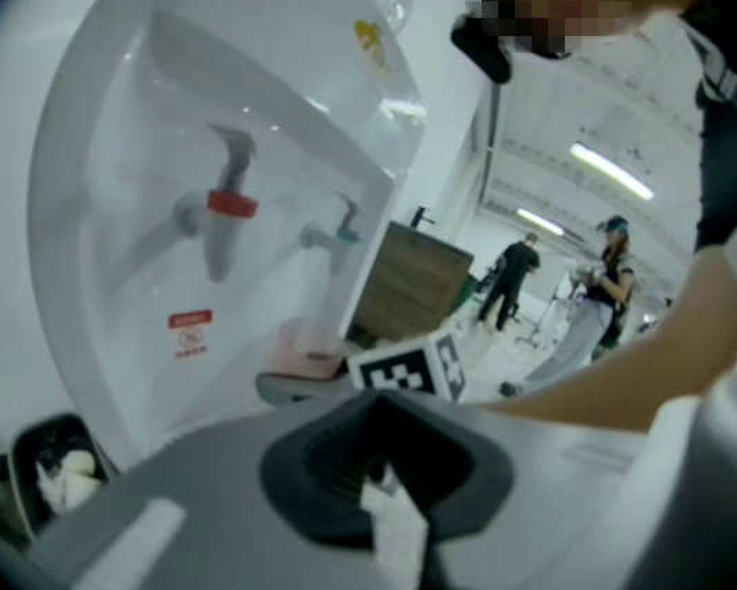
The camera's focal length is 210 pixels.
How far from the camera would you say point column 238, row 110 is? Answer in a sentence. -> I'd say 8.9 centimetres.
What's the distance between point column 358, row 374 and the red tap at pixel column 228, row 208? Answer in a sentence. -> They're about 11.6 centimetres apart.
How far from the camera would you say point column 411, row 270 is? Answer in a sentence. -> The camera is 90.7 centimetres from point column 411, row 270.
